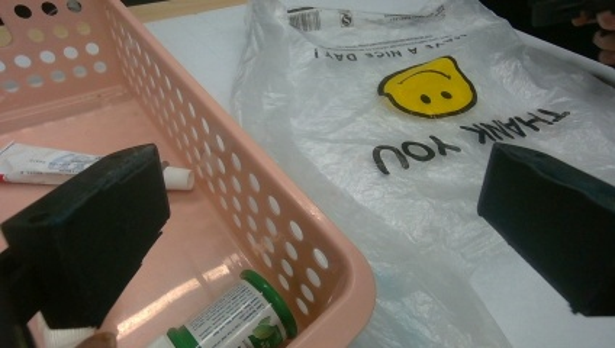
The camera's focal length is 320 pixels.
[request] From this vantage point, how far off is the green-lidded bottle at [240, 321] (centimetres)? Digits only.
[reply] 13.0
[request] Which one's further back, the bag at [437, 145] or the surface at [205, 258]?
[reply] bag at [437, 145]
[request] From the camera's point of view, is the surface at [135, 39] or the basket wall at [240, 180] farther away?
[reply] surface at [135, 39]
